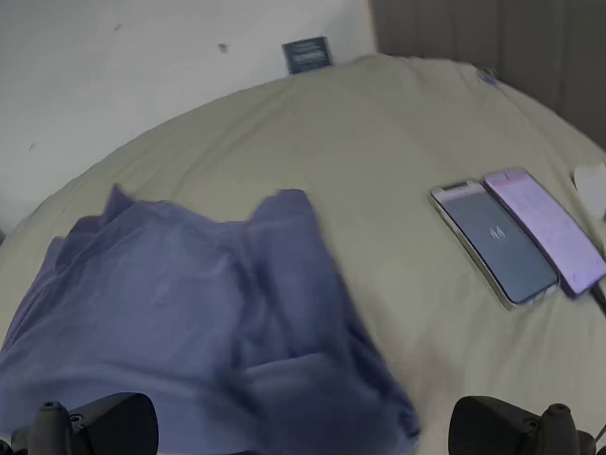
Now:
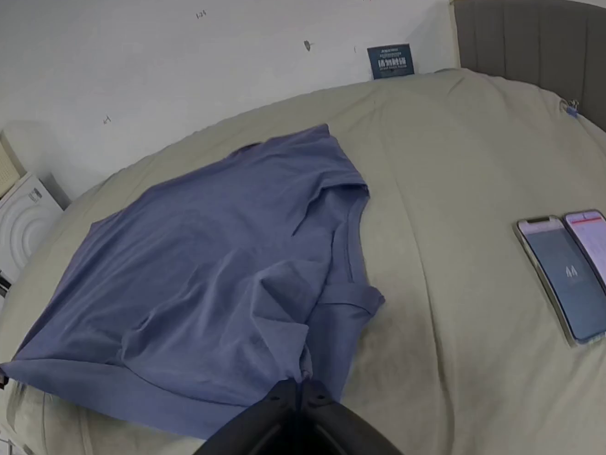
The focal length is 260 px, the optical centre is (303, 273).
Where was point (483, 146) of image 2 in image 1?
[396, 125]
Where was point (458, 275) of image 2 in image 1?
[371, 255]
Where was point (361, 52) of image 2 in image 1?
[277, 48]
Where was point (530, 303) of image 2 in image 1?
[453, 272]
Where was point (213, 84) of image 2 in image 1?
[132, 97]
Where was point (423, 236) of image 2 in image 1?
[333, 221]
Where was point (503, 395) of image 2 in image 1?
[436, 371]
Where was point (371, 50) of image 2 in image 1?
[286, 46]
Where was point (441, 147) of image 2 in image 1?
[352, 131]
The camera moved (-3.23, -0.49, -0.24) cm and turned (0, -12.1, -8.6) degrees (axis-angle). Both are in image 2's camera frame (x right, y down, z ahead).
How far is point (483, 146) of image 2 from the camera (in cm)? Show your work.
In image 1: (396, 125)
Lens distortion: too large to triangulate
Estimated depth ≈ 30.8 cm
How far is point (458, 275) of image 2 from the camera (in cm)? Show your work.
In image 1: (371, 255)
Lens distortion: too large to triangulate
Estimated depth ≈ 20.7 cm
